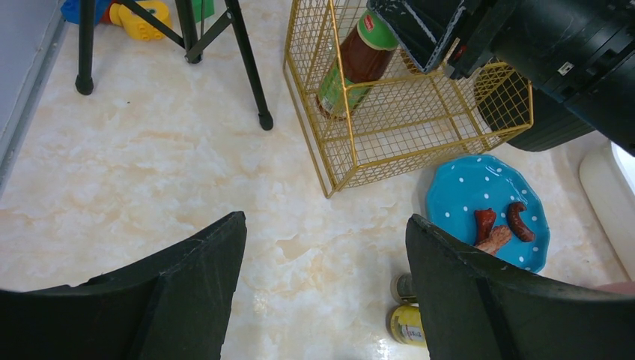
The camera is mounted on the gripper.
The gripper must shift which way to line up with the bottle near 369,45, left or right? Right.
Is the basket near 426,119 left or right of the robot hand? Right.
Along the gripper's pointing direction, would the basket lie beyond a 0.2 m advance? Yes.
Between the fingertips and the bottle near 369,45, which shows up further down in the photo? The fingertips.
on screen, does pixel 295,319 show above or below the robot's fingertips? Below.
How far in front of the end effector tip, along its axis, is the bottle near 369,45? ~0.216 m.
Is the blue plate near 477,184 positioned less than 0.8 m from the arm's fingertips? Yes.
